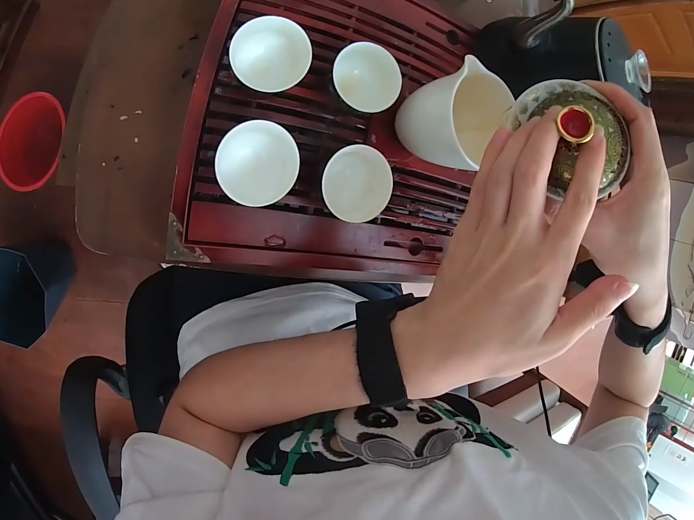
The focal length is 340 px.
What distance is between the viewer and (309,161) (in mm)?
254

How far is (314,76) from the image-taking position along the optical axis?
23.5 cm

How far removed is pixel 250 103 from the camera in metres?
0.225

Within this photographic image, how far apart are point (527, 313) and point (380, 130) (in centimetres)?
18.7

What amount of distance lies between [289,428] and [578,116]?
299 millimetres

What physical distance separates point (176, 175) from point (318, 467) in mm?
221

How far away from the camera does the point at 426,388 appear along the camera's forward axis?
0.183m

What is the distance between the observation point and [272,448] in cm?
21.7

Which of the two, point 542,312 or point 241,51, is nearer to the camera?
point 542,312

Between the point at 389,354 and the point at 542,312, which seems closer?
the point at 542,312

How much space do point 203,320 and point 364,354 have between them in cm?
24.4

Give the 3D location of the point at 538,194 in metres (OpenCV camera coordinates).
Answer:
(0.098, -0.034, 0.153)

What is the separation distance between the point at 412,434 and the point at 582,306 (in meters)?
0.152

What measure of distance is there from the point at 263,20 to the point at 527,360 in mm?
257

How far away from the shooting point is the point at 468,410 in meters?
0.306

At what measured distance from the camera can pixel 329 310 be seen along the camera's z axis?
1.283 ft

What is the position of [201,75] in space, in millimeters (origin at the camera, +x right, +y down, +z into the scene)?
(-104, -130, 198)

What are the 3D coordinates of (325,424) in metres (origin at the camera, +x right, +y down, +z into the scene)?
(-0.018, 0.131, 0.247)

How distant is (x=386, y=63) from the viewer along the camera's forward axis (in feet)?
0.700

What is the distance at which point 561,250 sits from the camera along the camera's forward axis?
151 millimetres
